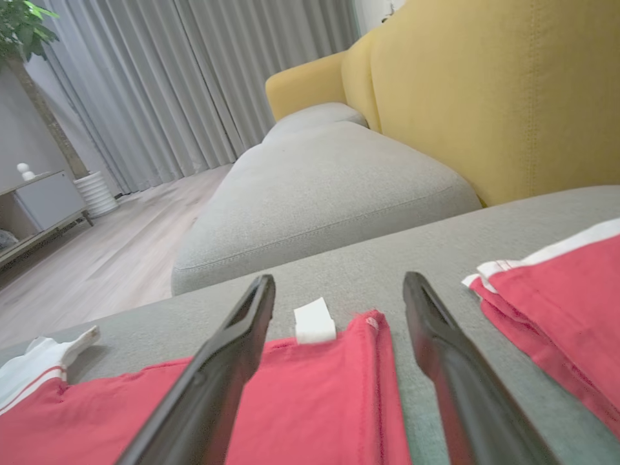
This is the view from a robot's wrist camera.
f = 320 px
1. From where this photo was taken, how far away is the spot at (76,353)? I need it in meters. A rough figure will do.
Approximately 0.29m.
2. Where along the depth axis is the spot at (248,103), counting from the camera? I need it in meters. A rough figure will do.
Approximately 3.44m.
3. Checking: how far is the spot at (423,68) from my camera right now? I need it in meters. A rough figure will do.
Approximately 0.72m.
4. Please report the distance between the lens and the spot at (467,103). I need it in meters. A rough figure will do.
Approximately 0.54m.
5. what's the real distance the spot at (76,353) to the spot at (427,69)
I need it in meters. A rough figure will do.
Approximately 0.77m.
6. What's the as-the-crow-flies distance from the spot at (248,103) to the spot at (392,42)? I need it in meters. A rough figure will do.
Approximately 2.75m.
